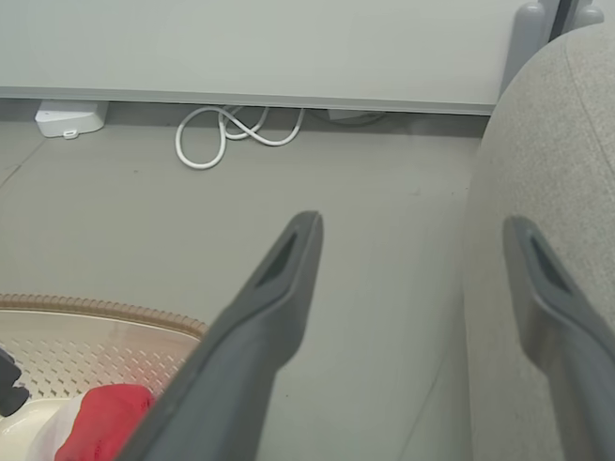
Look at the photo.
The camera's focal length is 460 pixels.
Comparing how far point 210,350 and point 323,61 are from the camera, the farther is point 323,61.
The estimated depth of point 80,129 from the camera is 0.821 m.
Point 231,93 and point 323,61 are 0.155 m apart.
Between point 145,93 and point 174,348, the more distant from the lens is point 145,93.
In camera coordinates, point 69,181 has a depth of 0.746 m.
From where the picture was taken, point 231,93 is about 0.725 m away.
